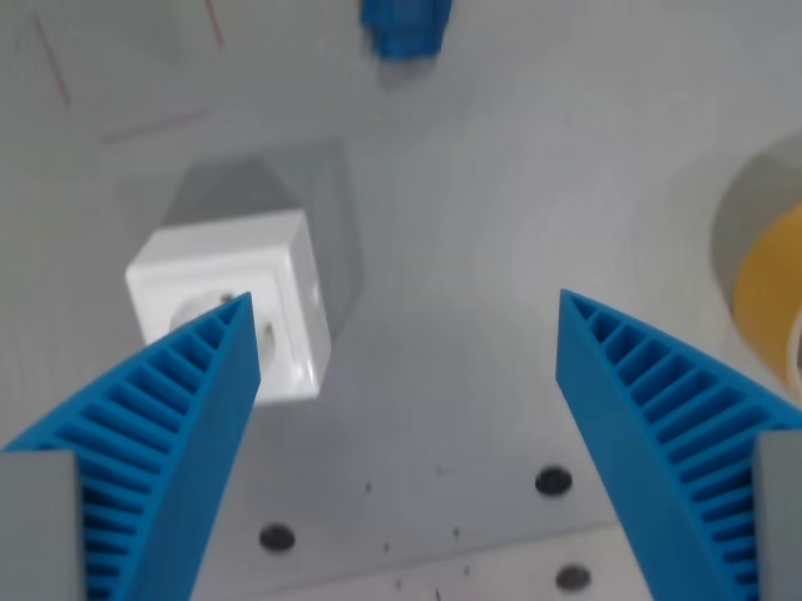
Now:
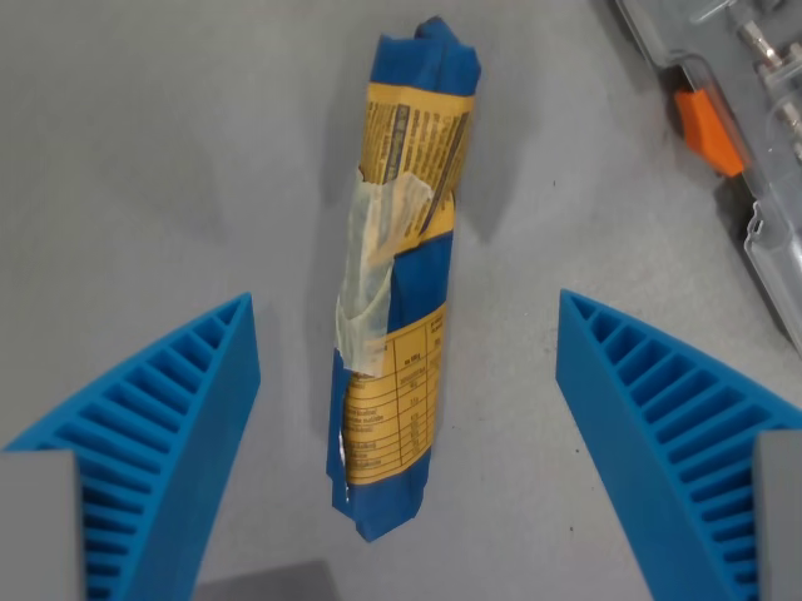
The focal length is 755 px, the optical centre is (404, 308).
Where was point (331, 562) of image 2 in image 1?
[346, 146]
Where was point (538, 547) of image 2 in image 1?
[536, 145]
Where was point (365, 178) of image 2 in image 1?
out of view
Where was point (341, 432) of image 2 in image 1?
out of view
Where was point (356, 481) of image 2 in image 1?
out of view
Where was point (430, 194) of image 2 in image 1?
out of view
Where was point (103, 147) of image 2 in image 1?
out of view
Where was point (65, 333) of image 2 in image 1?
out of view
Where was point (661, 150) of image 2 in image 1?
out of view
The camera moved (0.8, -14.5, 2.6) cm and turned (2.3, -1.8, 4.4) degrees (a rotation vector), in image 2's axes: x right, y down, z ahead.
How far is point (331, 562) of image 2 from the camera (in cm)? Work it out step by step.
Match in image 1: (346, 146)
Lens distortion: small
Corrected for the turn = (346, 146) rotated by (-2.3, 1.8, -4.4) degrees = (359, 182)
Shift in y = 182 - 562 = -380 px
Pixels from centre = 182 - 308 = -126 px
Depth = (focal length * move down - pixels from centre * move ahead) / shift = (755 * (-14.5) - (-126) * 2.6) / (-380) = (-10947.5 - (-327.6)) / (-380) = -10619.9 / (-380) = 27.9 cm
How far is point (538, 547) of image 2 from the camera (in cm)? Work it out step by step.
Match in image 1: (536, 145)
Lens distortion: small
Corrected for the turn = (536, 145) rotated by (-2.3, 1.8, -4.4) degrees = (548, 165)
Shift in y = 165 - 547 = -382 px
Pixels from centre = 165 - 308 = -143 px
Depth = (focal length * move down - pixels from centre * move ahead) / shift = (755 * (-14.5) - (-143) * 2.6) / (-382) = (-10947.5 - (-371.8)) / (-382) = -10575.7 / (-382) = 27.7 cm
